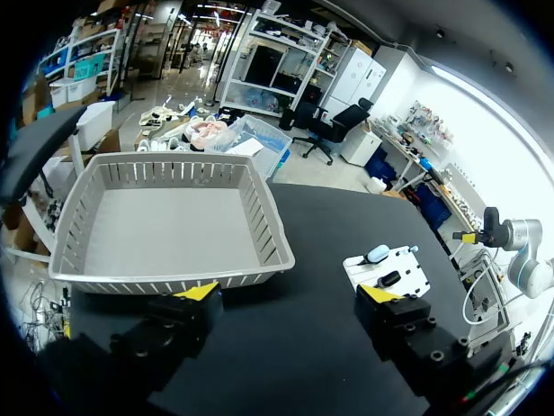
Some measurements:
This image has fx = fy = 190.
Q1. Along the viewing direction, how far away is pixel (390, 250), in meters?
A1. Its depth is about 0.436 m.

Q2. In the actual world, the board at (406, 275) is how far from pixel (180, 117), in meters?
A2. They're about 1.248 m apart.

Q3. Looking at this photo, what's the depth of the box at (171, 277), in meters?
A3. About 0.168 m from the camera.

